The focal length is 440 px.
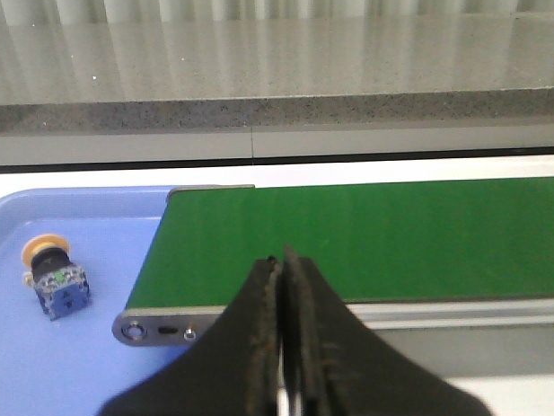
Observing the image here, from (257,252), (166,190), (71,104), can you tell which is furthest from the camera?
(71,104)

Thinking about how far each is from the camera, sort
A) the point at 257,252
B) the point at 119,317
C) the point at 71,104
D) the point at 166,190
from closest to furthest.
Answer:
the point at 119,317, the point at 257,252, the point at 166,190, the point at 71,104

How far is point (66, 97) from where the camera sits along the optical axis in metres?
0.549

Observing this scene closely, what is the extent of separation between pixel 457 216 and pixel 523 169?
271 mm

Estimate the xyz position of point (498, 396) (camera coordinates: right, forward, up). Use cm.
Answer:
(14.4, 29.5, -12.2)

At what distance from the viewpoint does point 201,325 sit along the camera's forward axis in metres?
0.270

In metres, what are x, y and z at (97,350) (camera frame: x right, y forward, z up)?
(-0.132, 0.334, -0.104)

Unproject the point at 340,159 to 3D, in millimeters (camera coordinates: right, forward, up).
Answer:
(85, 588, 65)

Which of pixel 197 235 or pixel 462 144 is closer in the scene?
pixel 197 235

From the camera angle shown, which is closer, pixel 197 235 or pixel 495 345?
pixel 495 345

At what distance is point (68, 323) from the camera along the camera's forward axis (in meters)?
0.357

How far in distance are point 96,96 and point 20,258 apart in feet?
0.735

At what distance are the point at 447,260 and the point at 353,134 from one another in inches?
11.79

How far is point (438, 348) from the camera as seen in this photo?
0.951ft

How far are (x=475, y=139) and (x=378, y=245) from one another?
0.342 meters

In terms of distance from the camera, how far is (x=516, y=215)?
340 millimetres

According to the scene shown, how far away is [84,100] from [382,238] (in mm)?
410

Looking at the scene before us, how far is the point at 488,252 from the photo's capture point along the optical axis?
304mm

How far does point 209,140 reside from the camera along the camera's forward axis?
57.2 centimetres

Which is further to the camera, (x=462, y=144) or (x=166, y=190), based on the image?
(x=462, y=144)

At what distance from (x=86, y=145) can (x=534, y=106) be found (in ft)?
1.849

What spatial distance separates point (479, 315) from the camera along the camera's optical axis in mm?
275

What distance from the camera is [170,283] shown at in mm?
291
